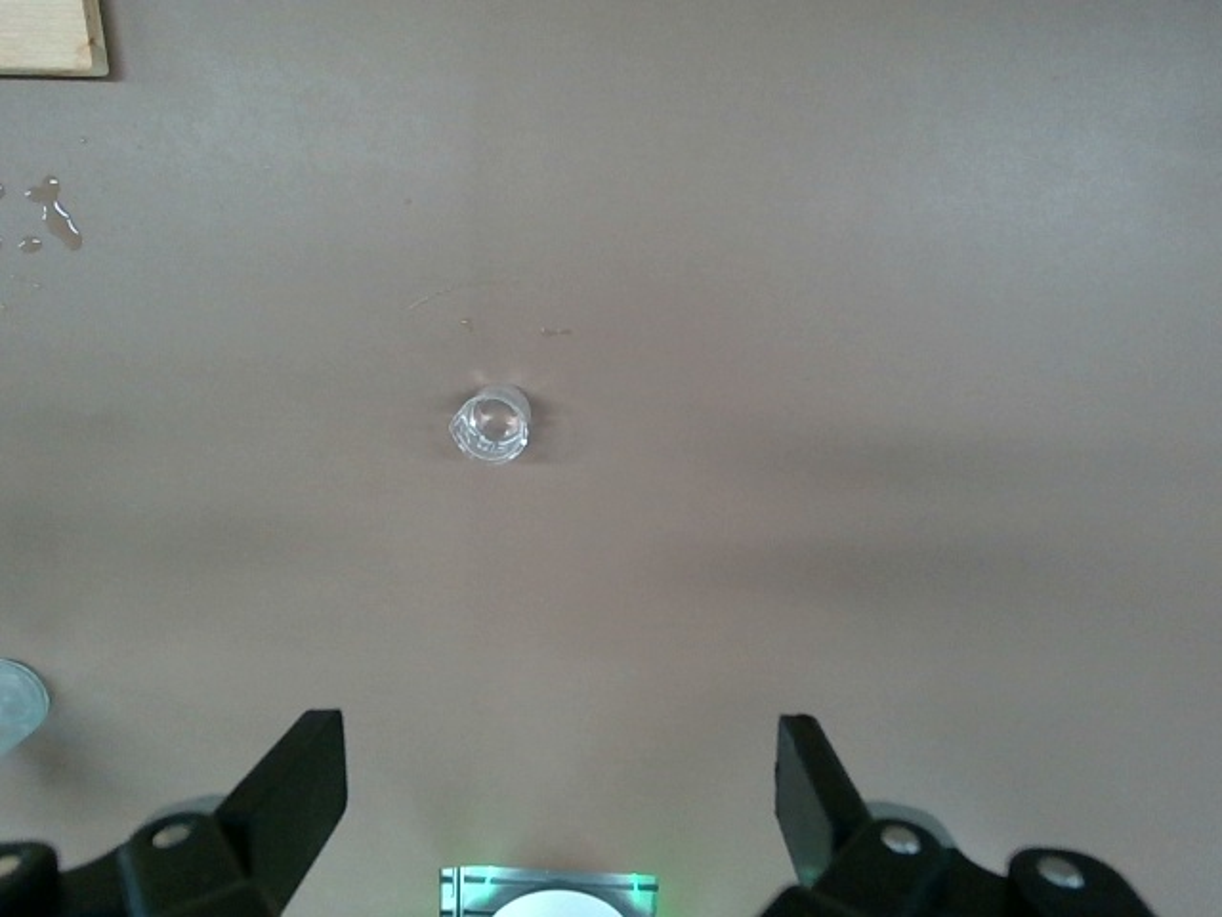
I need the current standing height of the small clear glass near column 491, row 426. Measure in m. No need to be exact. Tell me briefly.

I'd say 0.04m.

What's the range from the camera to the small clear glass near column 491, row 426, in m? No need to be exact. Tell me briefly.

The camera is 0.55m from the small clear glass near column 491, row 426.

